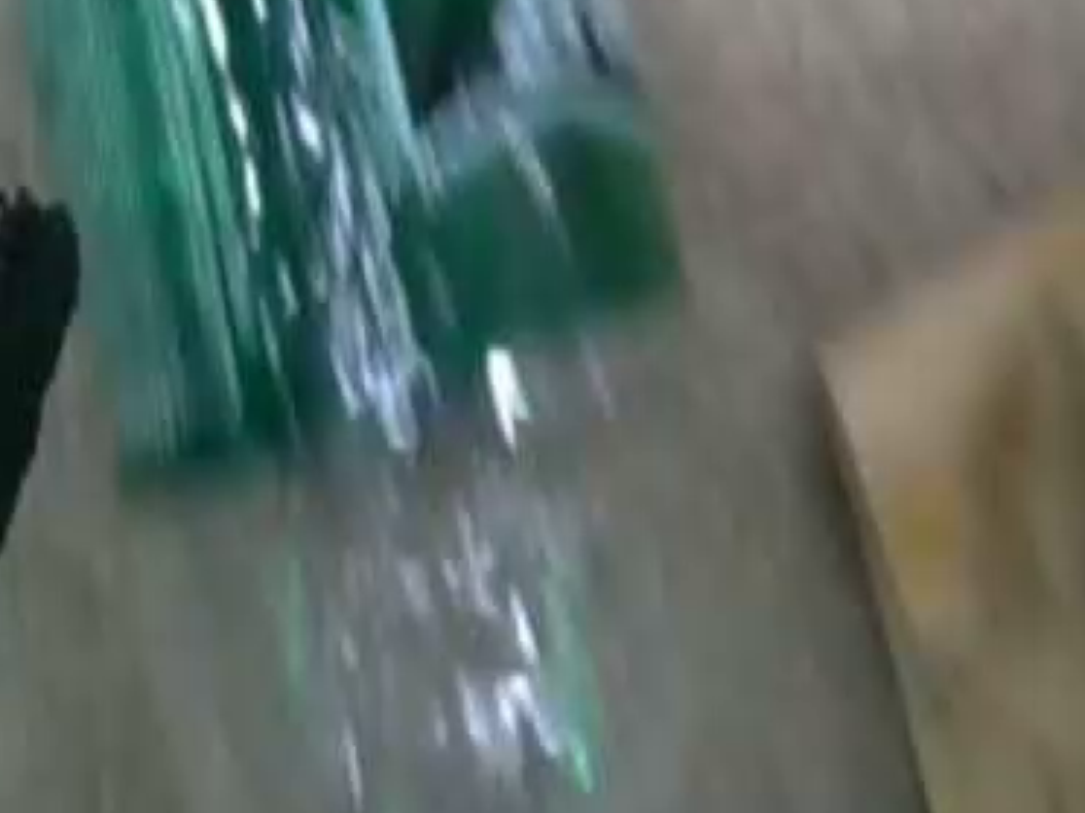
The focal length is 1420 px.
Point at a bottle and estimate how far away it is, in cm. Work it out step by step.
Location: (351, 144)
Endpoints: (86, 235), (650, 141)
Apparent span = √((650 − 86)² + (235 − 141)²) = 572 px
True span ≈ 5.1 cm
Distance from the camera = focal length × true span ÷ apparent span = 1420 × 5.1 ÷ 572 = 12.7 cm
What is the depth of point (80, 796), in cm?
15.9
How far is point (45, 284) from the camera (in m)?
0.122
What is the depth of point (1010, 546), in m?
0.157
